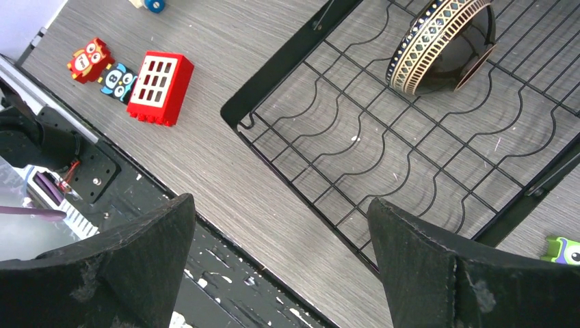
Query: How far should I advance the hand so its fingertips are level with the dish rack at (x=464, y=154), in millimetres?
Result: around 134 mm
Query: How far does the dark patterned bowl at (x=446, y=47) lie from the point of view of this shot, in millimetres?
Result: around 252 mm
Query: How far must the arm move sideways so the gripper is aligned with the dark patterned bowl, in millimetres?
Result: right by 141 mm
